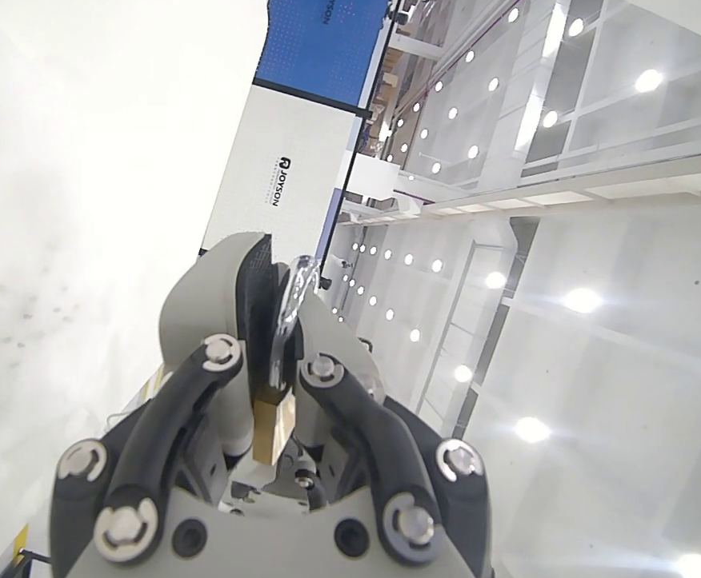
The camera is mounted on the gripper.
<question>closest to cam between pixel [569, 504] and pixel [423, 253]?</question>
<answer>Of pixel [569, 504] and pixel [423, 253], the lower depth value goes to pixel [569, 504].</answer>
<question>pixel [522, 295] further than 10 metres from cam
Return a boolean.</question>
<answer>False</answer>
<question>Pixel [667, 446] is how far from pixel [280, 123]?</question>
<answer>As the crow flies, pixel [280, 123] to pixel [667, 446] is 4.78 metres.</answer>
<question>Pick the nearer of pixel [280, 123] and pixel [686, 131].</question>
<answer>Looking at pixel [280, 123] and pixel [686, 131], what sits nearer the lens is pixel [280, 123].</answer>
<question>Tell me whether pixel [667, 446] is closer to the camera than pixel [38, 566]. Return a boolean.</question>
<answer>False</answer>
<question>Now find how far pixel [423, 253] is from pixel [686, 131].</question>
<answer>As the crow flies, pixel [686, 131] to pixel [423, 253] is 3.91 metres.</answer>
